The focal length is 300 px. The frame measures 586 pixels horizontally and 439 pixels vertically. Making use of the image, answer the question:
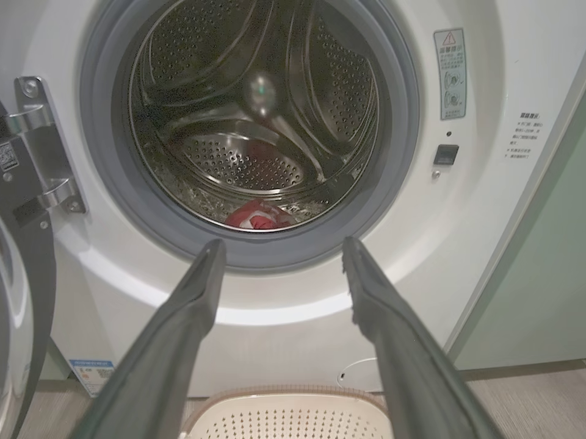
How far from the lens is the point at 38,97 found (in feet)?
0.864

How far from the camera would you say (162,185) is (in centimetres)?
37.5

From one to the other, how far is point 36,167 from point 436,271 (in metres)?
0.461

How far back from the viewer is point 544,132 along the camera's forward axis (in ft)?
0.961

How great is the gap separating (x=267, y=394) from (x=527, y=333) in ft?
1.444

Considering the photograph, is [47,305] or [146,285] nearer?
[47,305]

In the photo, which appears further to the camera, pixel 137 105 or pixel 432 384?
pixel 137 105

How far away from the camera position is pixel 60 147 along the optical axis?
0.955 ft

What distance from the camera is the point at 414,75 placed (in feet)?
0.899

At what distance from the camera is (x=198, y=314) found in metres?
0.081

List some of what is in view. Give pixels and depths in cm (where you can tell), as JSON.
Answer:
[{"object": "grey seal", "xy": [105, 183], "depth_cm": 31.7}, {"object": "steel drum", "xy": [245, 109]}]

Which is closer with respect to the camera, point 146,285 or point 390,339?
point 390,339

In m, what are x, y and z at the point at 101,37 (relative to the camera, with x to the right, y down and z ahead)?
(-0.160, -0.152, 0.241)

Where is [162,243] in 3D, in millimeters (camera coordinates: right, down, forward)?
(-159, 29, 367)

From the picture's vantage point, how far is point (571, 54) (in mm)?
254

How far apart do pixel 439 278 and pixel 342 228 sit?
6.01 inches

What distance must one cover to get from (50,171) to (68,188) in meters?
0.024

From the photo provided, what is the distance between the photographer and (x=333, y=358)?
49.4 centimetres
